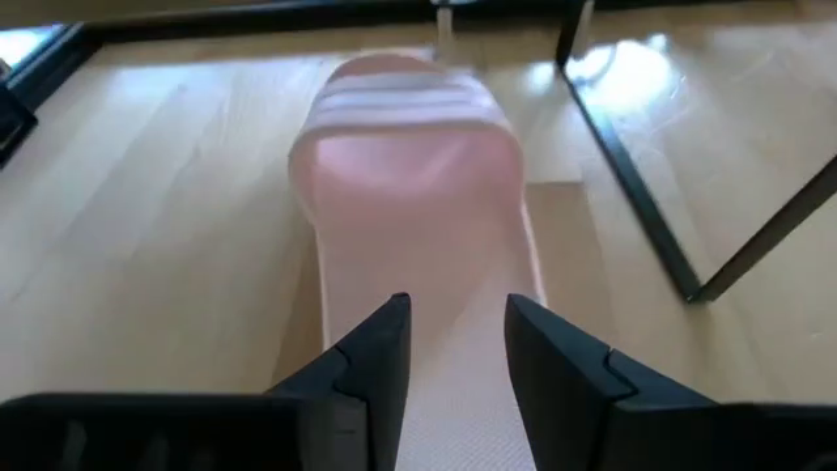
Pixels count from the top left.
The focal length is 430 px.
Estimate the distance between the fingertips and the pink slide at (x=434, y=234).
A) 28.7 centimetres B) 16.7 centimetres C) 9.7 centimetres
C)
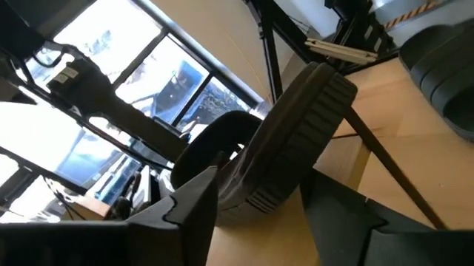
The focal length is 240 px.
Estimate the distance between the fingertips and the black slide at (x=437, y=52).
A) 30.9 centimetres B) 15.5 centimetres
A)
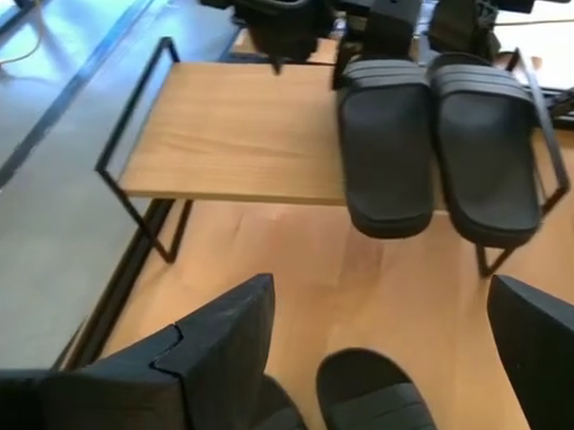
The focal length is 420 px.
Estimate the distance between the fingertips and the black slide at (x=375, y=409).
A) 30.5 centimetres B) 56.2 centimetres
A)
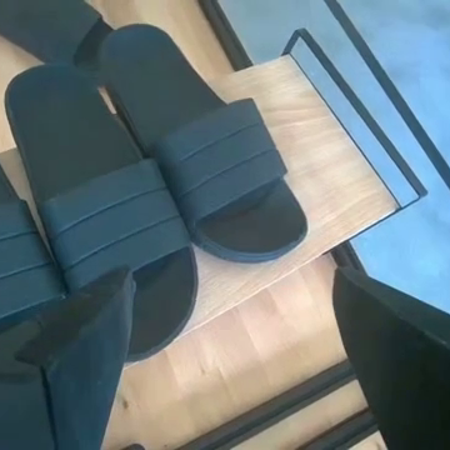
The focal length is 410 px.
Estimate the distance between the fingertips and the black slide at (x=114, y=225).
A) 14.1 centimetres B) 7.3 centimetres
A)
